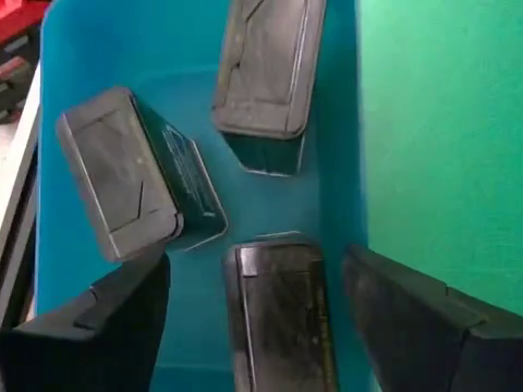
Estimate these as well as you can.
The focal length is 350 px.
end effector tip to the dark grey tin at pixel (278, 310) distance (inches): 0.6
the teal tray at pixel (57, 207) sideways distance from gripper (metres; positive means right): -0.079
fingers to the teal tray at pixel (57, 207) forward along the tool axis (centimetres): 4.0
